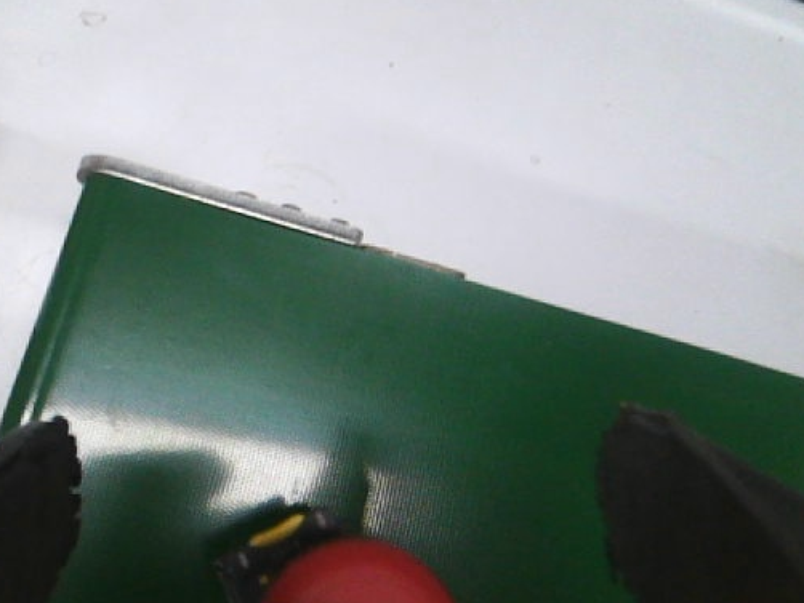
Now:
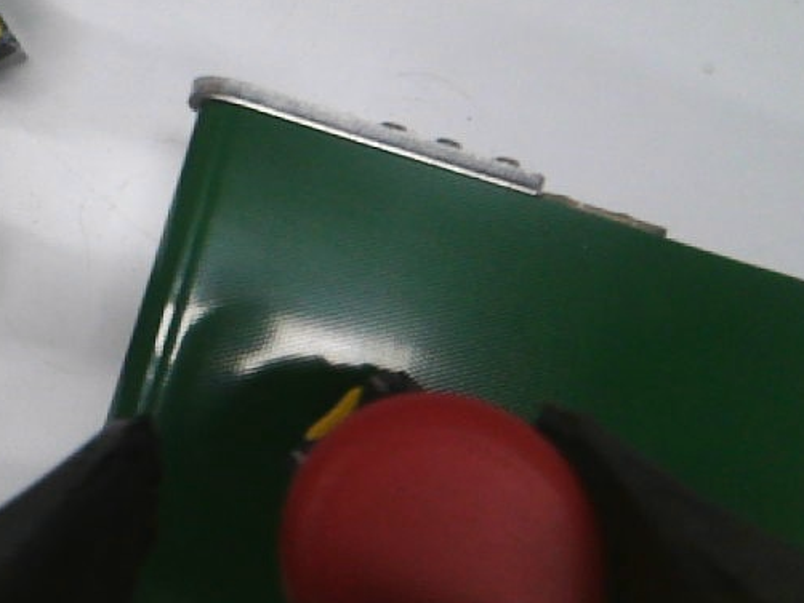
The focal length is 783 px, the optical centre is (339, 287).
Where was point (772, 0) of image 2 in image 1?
[587, 106]
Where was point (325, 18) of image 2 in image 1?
[213, 122]
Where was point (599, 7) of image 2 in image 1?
[443, 112]
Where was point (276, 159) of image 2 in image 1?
[144, 222]
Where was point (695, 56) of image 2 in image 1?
[525, 151]
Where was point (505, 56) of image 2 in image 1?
[365, 152]
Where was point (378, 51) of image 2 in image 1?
[258, 149]
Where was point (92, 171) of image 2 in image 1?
[7, 249]
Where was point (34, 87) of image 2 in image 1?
out of view
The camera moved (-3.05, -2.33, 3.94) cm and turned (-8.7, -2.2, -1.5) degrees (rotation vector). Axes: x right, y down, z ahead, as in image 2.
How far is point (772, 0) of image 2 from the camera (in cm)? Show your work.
Same point in image 1: (587, 106)
Lens distortion: small
With the camera's turn undone = (587, 106) rotated by (8.7, 2.2, 1.5) degrees = (640, -21)
Parallax in x = 640 - 772 = -132 px
Pixels from centre = 640 - 339 = 301 px
Depth = (focal length * move right - pixels from centre * move ahead) / parallax = (783 * (-3.05) - 301 * 3.94) / (-132) = (-2388.15 - 1185.94) / (-132) = -3574.09 / (-132) = 27.1 cm
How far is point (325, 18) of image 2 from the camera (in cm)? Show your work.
Same point in image 1: (213, 122)
Lens distortion: small
With the camera's turn undone = (213, 122) rotated by (8.7, 2.2, 1.5) degrees = (245, -9)
Parallax in x = 245 - 325 = -80 px
Pixels from centre = 245 - 339 = -94 px
Depth = (focal length * move right - pixels from centre * move ahead) / parallax = (783 * (-3.05) - (-94) * 3.94) / (-80) = (-2388.15 - (-370.36)) / (-80) = -2017.79 / (-80) = 25.2 cm
